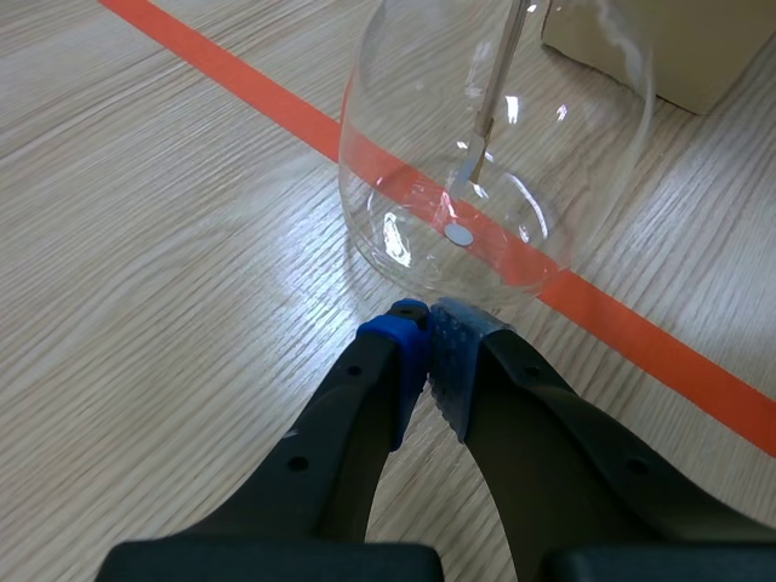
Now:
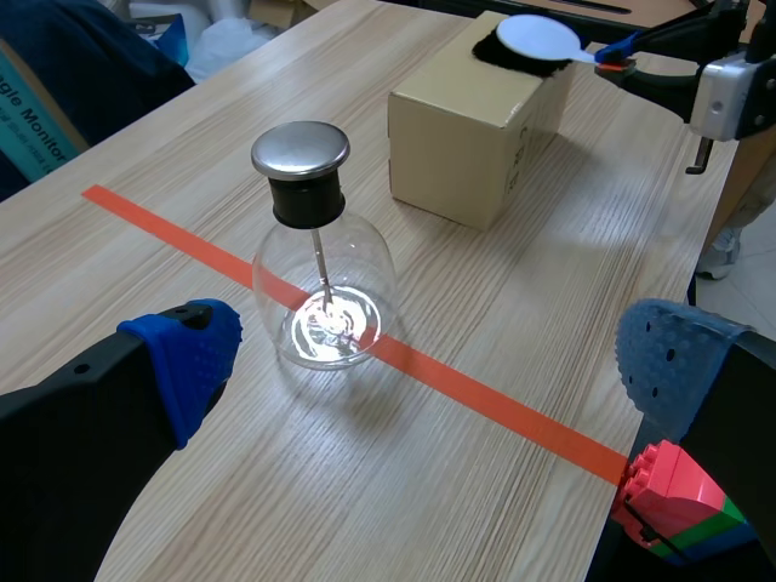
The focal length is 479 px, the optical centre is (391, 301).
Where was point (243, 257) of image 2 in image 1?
[294, 91]
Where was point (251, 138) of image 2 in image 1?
out of view
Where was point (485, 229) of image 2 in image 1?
[704, 112]
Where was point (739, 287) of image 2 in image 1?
out of view
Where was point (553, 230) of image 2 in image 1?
out of view
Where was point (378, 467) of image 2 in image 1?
hidden
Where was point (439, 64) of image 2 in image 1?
out of view
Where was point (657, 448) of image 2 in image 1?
out of view
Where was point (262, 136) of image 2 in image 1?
out of view
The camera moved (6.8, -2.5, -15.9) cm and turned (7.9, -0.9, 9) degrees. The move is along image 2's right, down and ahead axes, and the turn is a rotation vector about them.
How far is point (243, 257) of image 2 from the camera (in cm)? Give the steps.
In image 1: (294, 91)
Lens distortion: small
Corrected for the turn = (294, 91) rotated by (-7.9, 0.9, -9) degrees = (281, 182)
Parallax in y = 182 - 257 = -75 px
Pixels from centre = 182 - 301 = -119 px
Depth = (focal length × move down - pixels from centre × move ahead) / parallax = (479 × (-2.5) - (-119) × (-15.9)) / (-75) = (-1197.5 - 1892.1) / (-75) = -3089.6 / (-75) = 41.2 cm
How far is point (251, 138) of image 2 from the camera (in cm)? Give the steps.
In image 1: out of view, so can't triangulate
Depth by eye ≈ 51.2 cm
